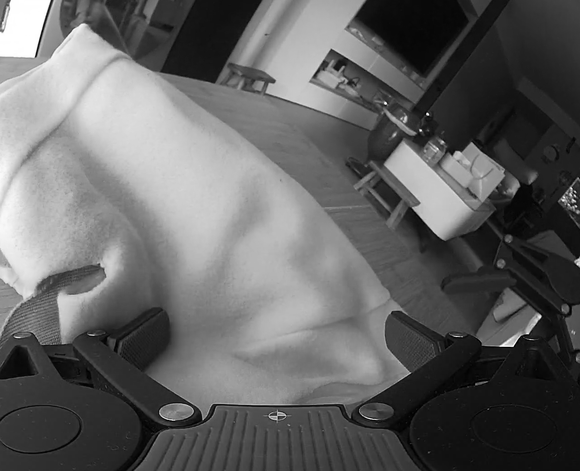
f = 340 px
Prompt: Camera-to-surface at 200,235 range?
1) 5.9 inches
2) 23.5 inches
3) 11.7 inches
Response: 1) 5.9 inches

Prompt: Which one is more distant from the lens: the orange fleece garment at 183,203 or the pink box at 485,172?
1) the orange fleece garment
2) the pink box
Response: 2) the pink box

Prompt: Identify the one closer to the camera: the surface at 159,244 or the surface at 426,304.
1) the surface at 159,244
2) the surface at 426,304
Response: 1) the surface at 159,244

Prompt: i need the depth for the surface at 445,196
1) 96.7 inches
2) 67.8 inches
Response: 2) 67.8 inches

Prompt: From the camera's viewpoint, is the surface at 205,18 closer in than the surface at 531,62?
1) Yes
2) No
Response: 1) Yes

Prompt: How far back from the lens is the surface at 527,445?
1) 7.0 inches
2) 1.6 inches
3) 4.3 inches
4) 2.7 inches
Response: 2) 1.6 inches

